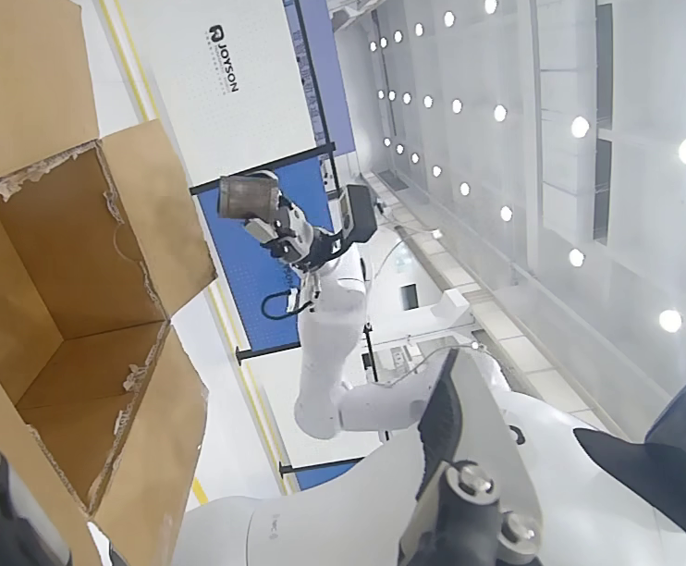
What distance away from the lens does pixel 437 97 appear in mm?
7564

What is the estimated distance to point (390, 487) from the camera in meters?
0.53

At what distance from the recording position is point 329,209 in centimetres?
331.3

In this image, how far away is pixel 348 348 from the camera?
0.75 metres

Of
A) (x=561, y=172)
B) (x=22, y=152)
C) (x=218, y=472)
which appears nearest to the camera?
(x=22, y=152)

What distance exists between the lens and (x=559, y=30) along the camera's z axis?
548.6 centimetres

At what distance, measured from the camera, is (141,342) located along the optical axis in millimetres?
494

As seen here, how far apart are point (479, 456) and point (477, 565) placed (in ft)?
0.09

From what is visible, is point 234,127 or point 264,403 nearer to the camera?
point 234,127

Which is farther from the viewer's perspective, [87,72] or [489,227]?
[489,227]

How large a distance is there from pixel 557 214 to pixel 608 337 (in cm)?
157.8

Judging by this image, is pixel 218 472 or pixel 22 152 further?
pixel 218 472

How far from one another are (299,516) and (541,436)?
29.7 cm

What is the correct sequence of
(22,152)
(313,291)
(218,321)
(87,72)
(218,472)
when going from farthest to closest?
(218,321)
(218,472)
(313,291)
(87,72)
(22,152)

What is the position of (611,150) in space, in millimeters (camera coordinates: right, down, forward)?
(2727, -1347, 5351)

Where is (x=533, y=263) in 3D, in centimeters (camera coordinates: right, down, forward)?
(249.2, -23.9, 663.6)

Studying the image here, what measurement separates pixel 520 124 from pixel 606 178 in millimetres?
1285

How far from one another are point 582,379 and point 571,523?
6.28 m

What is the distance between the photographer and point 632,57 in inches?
192.53

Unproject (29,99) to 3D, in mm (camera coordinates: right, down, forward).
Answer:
(-226, -139, 294)

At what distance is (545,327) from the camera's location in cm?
649.2

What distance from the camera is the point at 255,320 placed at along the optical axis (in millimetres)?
3656

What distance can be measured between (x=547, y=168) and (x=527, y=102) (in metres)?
0.82
